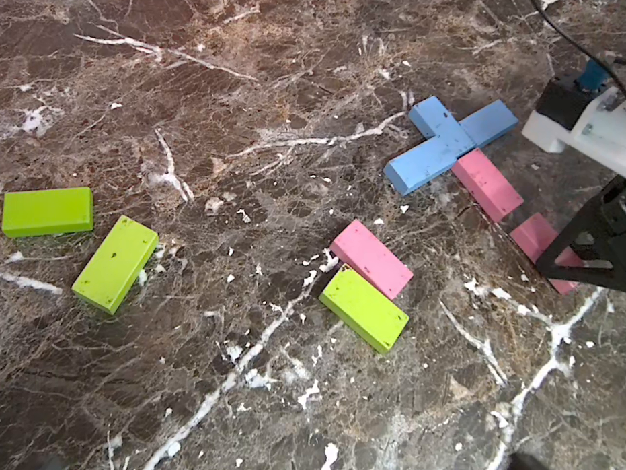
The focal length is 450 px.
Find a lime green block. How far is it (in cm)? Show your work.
Pixel: (352, 297)
Edge pixels: (331, 281), (398, 338)
Apparent size = sqrt((398 - 331)**2 + (338 - 281)**2) = 88 px
True size ~ 6.0 cm
Distance from the camera = focal length * true size / apparent size = 450 * 6.0 / 88 = 30.7 cm
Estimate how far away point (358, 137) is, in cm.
41.7
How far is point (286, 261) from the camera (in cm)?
35.3
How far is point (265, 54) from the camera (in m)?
0.443
